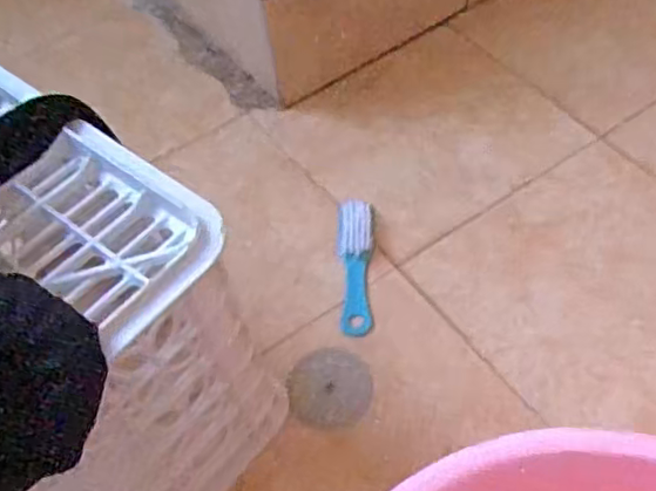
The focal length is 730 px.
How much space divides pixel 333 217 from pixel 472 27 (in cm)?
34.9

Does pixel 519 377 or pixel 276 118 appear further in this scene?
pixel 276 118

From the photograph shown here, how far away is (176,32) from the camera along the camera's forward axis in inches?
40.43

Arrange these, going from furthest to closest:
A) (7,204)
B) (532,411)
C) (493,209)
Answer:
(493,209) > (532,411) > (7,204)

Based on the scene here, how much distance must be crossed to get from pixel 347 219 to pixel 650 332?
32.0cm

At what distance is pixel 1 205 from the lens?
49.2 cm

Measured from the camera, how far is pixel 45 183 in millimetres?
506

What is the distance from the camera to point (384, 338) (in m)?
0.70

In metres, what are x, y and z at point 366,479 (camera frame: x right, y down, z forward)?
(0.034, 0.202, 0.617)

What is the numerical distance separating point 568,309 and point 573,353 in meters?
0.05

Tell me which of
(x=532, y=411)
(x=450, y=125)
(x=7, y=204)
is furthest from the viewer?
(x=450, y=125)

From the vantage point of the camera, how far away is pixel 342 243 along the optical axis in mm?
757

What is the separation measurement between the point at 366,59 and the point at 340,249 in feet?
1.00

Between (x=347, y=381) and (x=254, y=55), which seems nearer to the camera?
(x=347, y=381)

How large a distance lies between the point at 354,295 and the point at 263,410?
0.525 feet

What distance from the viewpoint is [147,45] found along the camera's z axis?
1006mm

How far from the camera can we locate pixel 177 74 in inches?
38.07

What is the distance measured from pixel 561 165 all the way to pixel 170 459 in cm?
53.0

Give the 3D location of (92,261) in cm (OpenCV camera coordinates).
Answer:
(-15.0, 1.1, 46.9)

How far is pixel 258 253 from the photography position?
0.76m

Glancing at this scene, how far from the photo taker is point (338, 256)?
75.3cm

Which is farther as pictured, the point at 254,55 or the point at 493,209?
the point at 254,55

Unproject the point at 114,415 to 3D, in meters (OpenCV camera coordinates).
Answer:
(-0.134, 0.107, 0.460)
